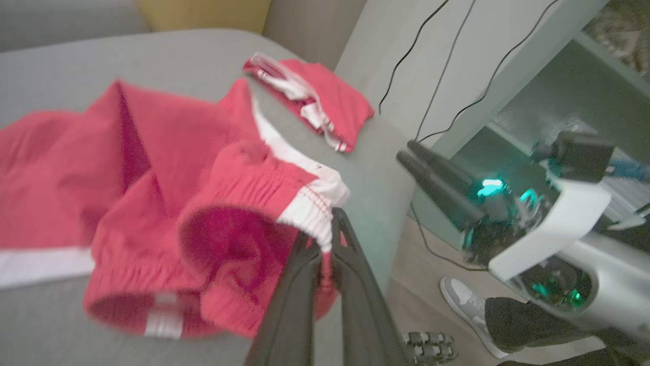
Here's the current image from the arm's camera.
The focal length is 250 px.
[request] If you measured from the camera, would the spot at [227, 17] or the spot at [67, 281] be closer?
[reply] spot at [67, 281]
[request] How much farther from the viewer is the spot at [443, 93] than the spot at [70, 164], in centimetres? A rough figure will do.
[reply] 71
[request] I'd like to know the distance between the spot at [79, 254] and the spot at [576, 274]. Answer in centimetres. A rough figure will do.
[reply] 34
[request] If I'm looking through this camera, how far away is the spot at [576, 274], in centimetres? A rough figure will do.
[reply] 17
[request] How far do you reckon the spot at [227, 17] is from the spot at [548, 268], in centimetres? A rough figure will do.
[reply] 78
